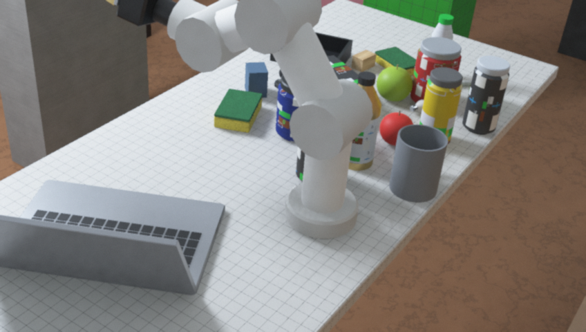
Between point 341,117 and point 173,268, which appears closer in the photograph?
point 173,268

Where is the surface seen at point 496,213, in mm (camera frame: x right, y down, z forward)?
(701, 163, 2596)

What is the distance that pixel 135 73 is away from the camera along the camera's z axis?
273.1 cm

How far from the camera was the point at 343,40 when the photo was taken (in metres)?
1.72

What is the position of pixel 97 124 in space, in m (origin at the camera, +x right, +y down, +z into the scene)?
(-0.691, -0.147, 2.657)

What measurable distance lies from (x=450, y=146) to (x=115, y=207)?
63.9 cm

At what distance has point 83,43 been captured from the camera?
2.46 meters

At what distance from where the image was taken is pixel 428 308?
219.0 cm

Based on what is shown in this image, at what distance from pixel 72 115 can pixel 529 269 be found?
157.6 cm

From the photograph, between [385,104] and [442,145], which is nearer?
[442,145]

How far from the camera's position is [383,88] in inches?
60.70

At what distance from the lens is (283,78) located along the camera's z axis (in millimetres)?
1380

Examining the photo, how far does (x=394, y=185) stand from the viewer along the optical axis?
129.4 centimetres

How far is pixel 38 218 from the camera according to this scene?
116.3 centimetres

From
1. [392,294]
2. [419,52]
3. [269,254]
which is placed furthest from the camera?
[392,294]

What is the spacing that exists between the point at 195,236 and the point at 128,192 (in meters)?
0.16

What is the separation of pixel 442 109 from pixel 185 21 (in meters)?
0.51
